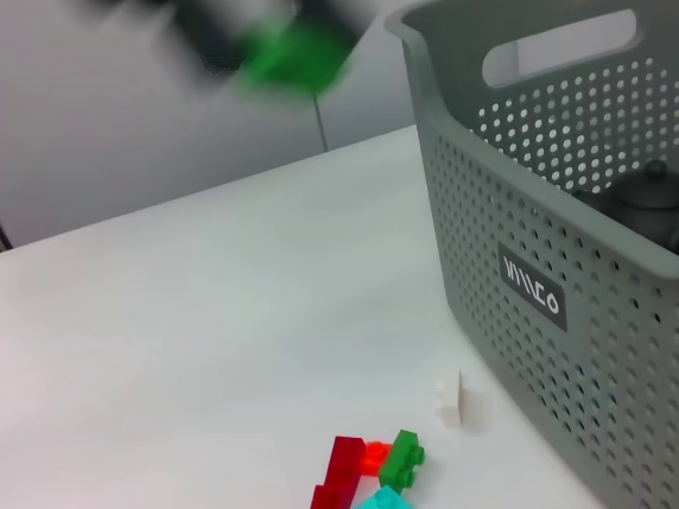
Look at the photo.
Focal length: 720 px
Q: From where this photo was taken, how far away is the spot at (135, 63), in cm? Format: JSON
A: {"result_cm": 76.0}
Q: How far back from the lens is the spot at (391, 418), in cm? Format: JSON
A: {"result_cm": 40.2}
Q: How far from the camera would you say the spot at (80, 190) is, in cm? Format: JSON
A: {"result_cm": 81.5}
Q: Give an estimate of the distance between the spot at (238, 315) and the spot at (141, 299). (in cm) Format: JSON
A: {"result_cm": 9.4}
